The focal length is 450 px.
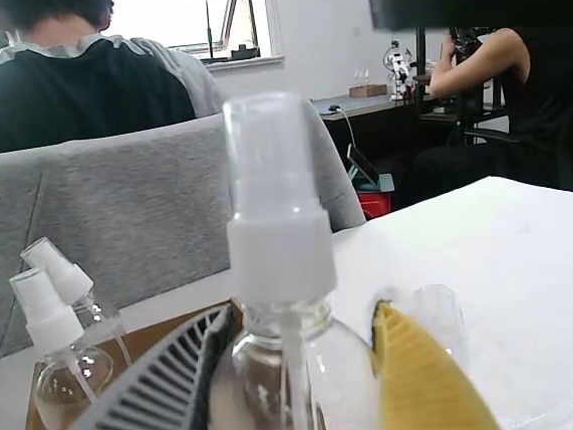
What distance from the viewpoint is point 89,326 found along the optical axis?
0.952 ft

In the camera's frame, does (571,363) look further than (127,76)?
No

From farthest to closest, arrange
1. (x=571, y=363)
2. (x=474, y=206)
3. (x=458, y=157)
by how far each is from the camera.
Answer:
1. (x=458, y=157)
2. (x=474, y=206)
3. (x=571, y=363)

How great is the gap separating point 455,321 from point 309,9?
293.4 centimetres

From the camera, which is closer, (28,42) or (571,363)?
(571,363)

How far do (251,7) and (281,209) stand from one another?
311.1 cm

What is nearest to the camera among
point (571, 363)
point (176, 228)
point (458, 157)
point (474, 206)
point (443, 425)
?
point (443, 425)

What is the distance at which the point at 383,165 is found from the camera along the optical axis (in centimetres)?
247.4

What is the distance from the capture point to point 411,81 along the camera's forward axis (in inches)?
100.15

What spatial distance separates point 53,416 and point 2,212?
269 mm

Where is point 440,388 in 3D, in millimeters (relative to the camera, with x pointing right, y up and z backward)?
(30, -34, -90)

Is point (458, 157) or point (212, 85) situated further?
point (458, 157)

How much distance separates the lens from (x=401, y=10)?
12.8 cm

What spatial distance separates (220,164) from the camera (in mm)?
514

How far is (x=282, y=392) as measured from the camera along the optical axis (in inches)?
3.83

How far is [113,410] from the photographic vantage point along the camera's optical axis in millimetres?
83

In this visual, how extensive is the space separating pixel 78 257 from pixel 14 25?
1.224 feet

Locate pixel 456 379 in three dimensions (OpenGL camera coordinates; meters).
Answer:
(0.034, -0.033, -0.092)

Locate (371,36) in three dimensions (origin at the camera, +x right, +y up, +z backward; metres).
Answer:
(0.595, 1.243, -3.197)

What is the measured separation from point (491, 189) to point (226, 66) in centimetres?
230.6

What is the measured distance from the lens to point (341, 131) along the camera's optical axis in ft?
8.020

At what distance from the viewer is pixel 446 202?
70.3 cm

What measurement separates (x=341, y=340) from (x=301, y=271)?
0.067 feet
